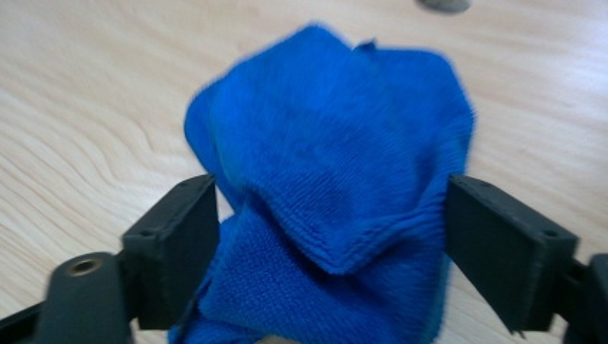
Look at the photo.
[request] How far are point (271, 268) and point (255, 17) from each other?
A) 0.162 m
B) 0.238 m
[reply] B
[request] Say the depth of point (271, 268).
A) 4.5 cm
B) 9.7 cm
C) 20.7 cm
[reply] B
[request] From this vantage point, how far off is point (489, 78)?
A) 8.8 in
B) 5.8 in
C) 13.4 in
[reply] A
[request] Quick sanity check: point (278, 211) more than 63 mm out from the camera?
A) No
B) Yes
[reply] B
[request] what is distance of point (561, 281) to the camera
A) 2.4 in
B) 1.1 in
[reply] A
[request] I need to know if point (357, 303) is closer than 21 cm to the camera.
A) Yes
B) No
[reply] A
